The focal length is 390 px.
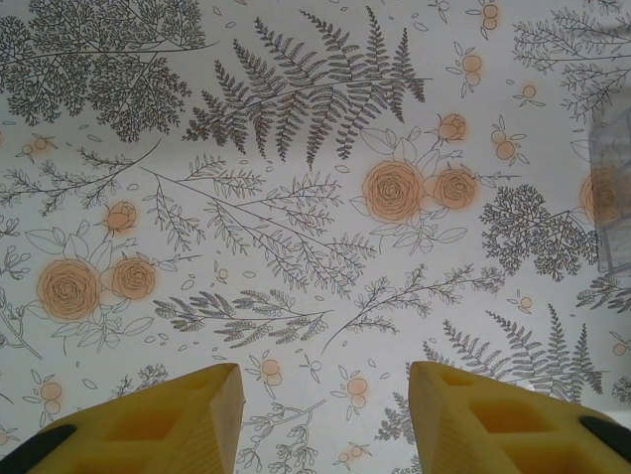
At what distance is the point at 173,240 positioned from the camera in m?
0.247

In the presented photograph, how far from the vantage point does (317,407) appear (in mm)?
251

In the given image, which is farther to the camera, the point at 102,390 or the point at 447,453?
the point at 102,390

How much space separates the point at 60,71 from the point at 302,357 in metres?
0.238

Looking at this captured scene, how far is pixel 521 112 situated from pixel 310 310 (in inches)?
7.55

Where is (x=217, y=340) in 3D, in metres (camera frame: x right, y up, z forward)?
(-0.063, -0.066, 0.249)

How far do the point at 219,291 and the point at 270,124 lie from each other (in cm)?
11.2

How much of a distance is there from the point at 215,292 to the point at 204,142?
96 millimetres

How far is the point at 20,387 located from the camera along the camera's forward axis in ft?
0.801

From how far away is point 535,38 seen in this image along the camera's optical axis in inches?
10.02

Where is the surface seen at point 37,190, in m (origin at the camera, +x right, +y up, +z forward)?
(-0.176, 0.029, 0.244)

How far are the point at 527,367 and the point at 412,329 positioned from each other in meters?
0.083

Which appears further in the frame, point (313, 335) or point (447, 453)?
point (313, 335)

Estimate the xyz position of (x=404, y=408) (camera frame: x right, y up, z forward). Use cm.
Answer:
(5.9, -11.4, 25.4)

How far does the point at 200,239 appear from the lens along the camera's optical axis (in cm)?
24.8

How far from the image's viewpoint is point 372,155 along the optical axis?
0.825 feet

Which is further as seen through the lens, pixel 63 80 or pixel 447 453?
pixel 63 80

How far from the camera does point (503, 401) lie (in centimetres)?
6.9

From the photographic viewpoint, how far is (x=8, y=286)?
0.243 m

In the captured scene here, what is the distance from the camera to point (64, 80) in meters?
0.244

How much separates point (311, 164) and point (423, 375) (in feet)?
0.614
